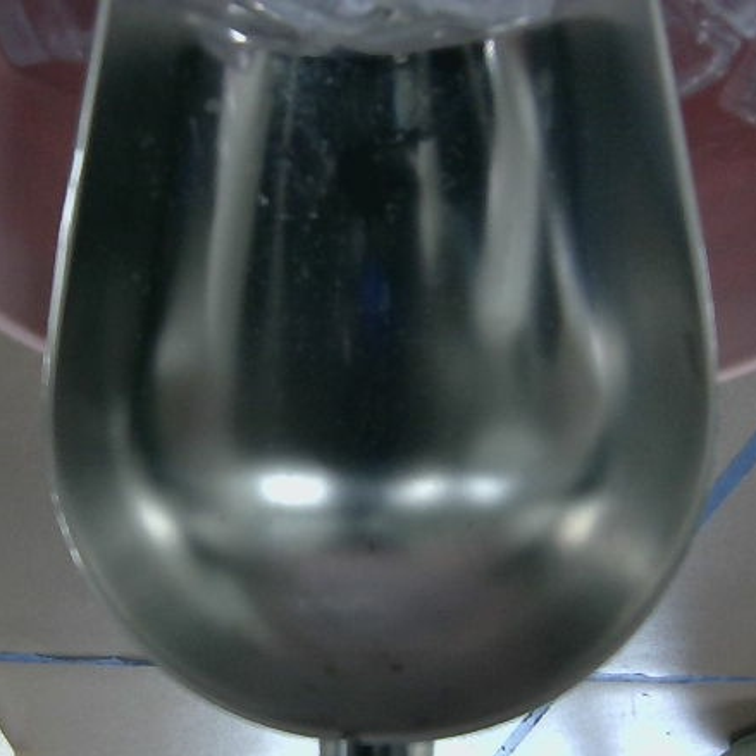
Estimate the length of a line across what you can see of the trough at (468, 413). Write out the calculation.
Physical size ≈ 9.8 cm
Edge pixels: (50, 413), (713, 413)
Apparent size = 713 - 50 = 663 px
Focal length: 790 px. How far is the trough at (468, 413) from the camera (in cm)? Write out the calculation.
Depth = focal length * physical size / apparent size = 790 * 9.8 / 663 = 11.7 cm
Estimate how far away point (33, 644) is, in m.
0.42
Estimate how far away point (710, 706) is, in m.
0.50
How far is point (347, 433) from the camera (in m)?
0.12
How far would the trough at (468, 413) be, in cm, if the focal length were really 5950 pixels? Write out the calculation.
Depth = focal length * physical size / apparent size = 5950 * 9.8 / 663 = 87.9 cm
